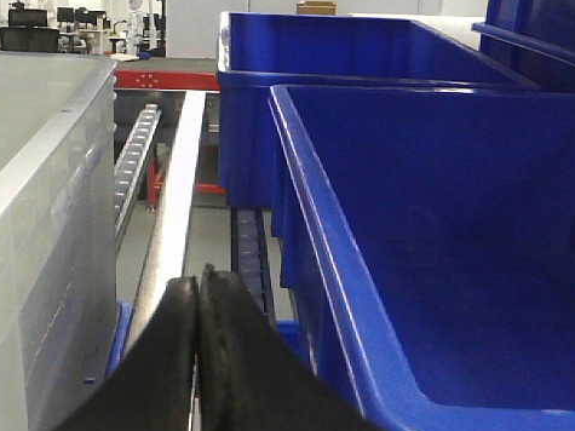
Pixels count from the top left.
What's the approach-axis offset to the metal rail seen at (166, 254) from the fingertips?
=> ~386 mm
Sideways move to line up with the metal rail seen at (166, 254), please.
=> left: 28 mm
